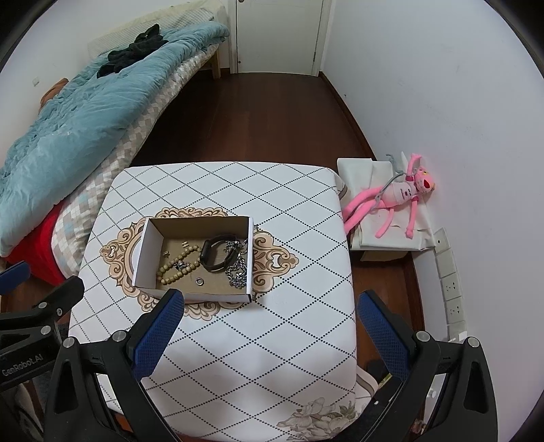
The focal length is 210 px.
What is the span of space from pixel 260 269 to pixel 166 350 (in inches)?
8.52

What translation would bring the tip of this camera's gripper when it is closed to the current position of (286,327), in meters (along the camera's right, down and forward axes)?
(0.024, 0.115, 0.177)

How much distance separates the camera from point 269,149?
1.129 metres

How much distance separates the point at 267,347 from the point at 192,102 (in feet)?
5.775

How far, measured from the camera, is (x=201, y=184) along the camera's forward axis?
42.8 cm

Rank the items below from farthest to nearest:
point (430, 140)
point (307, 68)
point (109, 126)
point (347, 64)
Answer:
point (307, 68) → point (347, 64) → point (430, 140) → point (109, 126)

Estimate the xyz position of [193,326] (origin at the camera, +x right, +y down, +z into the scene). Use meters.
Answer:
(-0.123, 0.153, 0.297)

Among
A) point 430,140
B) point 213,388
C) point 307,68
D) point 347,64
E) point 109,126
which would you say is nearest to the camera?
point 213,388

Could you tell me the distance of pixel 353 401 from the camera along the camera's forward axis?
24.2 centimetres

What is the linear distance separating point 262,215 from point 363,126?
1.125 m

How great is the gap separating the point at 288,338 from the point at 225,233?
20.0cm

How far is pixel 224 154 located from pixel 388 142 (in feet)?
2.900

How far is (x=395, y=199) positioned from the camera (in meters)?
0.694

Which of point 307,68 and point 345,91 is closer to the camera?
point 345,91

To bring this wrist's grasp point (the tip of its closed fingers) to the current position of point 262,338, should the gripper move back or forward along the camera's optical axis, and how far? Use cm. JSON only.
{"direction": "forward", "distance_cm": 16.7}

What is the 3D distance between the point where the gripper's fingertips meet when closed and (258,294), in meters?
0.212

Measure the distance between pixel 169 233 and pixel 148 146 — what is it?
114.3 cm

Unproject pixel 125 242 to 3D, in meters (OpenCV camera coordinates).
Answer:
(-0.299, 0.023, 0.357)

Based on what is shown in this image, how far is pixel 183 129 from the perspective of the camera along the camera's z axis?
3.949 feet

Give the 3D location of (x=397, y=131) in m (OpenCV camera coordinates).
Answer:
(0.598, -0.473, 0.776)

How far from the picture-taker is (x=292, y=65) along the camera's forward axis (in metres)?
1.650

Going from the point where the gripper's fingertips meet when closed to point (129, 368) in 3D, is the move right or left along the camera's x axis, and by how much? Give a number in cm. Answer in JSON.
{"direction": "left", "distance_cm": 4.8}

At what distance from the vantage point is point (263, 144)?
1.145 meters

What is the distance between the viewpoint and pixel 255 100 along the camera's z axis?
140.8 cm

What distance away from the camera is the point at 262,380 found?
26.3cm

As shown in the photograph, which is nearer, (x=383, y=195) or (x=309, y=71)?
(x=383, y=195)

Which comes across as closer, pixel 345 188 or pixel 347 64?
pixel 345 188
